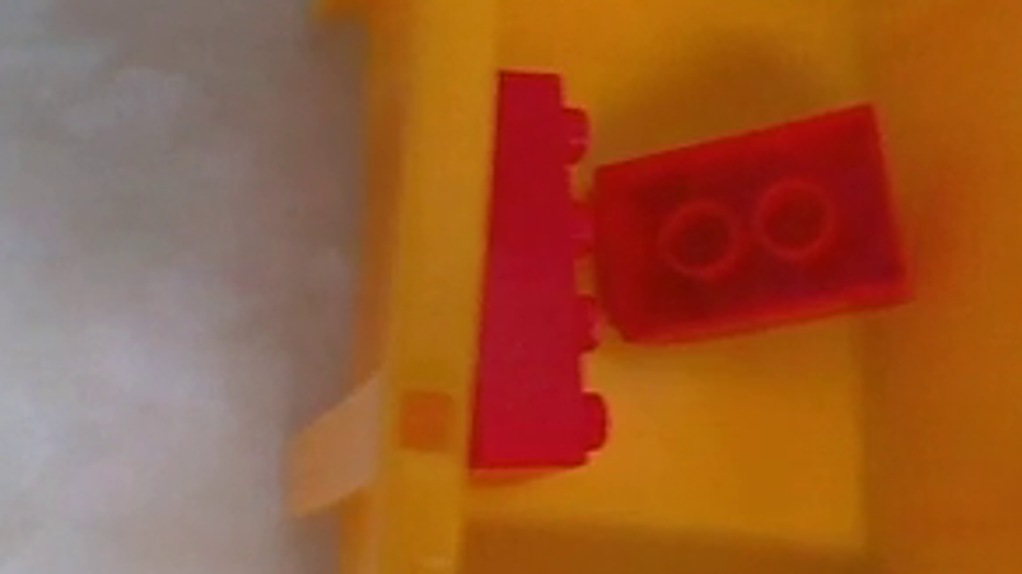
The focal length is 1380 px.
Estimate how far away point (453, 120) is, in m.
0.170
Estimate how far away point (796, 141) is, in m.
0.234
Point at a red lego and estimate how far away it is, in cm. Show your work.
Pixel: (747, 229)
Opposite edges: (725, 139), (762, 328)
Size in pixels = √((762 − 725)² + (328 − 139)²) = 193 px
Physical size ≈ 3.3 cm
Depth = focal length × physical size / size in pixels = 1380 × 3.3 / 193 = 23.6 cm
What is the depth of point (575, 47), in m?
0.258
